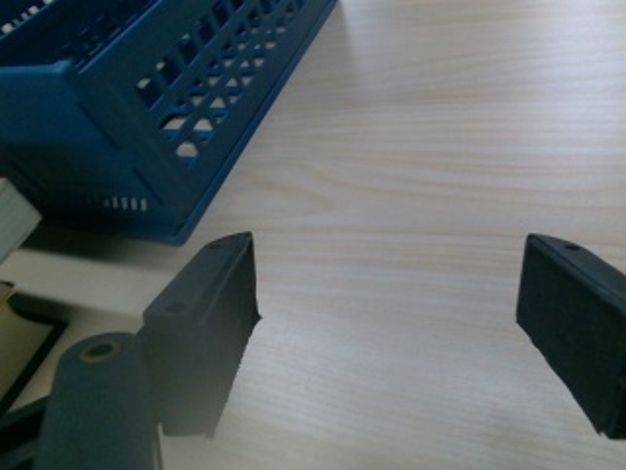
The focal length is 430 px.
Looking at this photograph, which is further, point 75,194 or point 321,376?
point 75,194

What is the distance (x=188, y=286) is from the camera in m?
0.079

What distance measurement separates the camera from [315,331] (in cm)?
17.2

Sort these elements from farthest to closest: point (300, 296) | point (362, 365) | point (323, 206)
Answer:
point (323, 206)
point (300, 296)
point (362, 365)

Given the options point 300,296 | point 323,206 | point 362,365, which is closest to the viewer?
point 362,365

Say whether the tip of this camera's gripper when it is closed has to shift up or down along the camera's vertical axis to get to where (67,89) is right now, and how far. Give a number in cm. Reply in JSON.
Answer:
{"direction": "up", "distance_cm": 5.9}

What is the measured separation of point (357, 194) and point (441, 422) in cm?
11.2

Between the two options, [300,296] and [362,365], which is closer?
[362,365]

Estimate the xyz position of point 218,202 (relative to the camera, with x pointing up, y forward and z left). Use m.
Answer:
(0.018, 0.236, 0.051)

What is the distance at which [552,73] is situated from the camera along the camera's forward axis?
0.228 m

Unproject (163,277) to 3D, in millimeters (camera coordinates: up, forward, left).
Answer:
(-20, 213, 72)

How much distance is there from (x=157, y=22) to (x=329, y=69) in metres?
0.128

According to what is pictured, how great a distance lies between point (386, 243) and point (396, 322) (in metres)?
0.039

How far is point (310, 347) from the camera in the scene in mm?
168

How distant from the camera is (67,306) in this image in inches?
8.58

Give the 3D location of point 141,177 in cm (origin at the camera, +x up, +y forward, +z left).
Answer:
(2.6, 19.5, 7.5)

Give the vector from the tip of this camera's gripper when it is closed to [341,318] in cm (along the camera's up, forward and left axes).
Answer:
(-2.7, 6.1, 0.7)

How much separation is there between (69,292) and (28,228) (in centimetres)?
6.1

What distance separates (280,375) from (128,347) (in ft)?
0.345

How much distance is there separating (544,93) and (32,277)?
29.2 cm

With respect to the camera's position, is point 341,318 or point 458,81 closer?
point 341,318

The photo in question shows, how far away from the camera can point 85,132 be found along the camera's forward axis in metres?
0.180

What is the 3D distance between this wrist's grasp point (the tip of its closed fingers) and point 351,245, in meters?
0.082

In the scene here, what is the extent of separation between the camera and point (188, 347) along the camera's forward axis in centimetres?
7.1

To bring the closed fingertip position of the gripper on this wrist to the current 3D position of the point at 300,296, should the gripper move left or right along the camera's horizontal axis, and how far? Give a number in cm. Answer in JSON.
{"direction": "left", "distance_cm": 2.4}

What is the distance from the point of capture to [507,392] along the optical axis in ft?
0.451

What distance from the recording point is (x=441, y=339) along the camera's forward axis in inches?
6.09
